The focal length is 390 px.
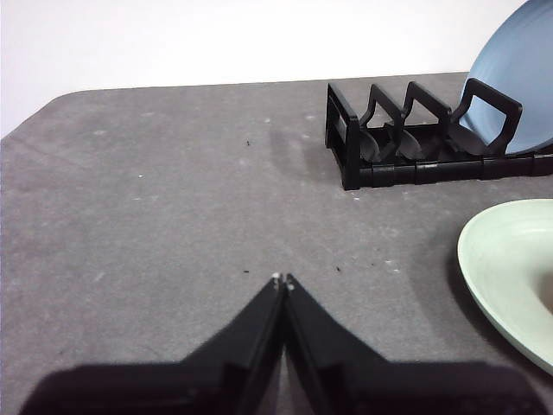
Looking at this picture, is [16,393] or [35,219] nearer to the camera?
[16,393]

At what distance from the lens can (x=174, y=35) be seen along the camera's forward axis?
70.5cm

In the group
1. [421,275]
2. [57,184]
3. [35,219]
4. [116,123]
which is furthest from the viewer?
[116,123]

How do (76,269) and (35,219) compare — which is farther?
(35,219)

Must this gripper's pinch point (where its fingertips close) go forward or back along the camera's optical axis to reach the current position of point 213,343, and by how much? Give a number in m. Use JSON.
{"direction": "back", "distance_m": 0.046}

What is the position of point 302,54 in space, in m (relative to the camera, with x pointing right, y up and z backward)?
(0.037, 0.289, -0.739)

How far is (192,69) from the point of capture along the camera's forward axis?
73.7cm

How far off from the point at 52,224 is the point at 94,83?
1.514ft

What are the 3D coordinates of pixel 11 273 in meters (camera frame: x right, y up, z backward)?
(-0.215, -0.052, -0.312)

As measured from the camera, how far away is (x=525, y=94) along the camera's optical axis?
0.440m

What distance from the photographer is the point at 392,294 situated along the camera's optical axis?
0.936 feet

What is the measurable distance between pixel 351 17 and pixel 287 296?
2.348 feet

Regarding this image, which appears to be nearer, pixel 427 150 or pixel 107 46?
pixel 427 150

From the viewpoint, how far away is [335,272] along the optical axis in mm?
305

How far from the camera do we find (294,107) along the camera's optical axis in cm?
62.5

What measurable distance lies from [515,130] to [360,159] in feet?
0.513

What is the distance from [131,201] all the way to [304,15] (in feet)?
1.620

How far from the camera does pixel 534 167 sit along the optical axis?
416 mm

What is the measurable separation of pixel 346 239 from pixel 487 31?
0.633 metres

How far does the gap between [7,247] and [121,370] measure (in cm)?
35.7

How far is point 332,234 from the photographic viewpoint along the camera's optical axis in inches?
13.61

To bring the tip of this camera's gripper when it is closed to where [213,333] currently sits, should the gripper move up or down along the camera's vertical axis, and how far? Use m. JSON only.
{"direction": "down", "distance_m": 0.056}

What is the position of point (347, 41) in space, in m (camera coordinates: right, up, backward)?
(0.121, 0.310, -0.734)

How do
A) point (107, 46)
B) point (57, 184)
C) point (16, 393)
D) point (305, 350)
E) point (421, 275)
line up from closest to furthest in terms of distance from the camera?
point (305, 350)
point (16, 393)
point (421, 275)
point (57, 184)
point (107, 46)

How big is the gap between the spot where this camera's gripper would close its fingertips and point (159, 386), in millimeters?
81

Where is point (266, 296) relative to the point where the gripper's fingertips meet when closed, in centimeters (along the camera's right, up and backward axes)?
(-0.5, 0.2, 2.1)

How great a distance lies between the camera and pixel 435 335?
25.5 centimetres
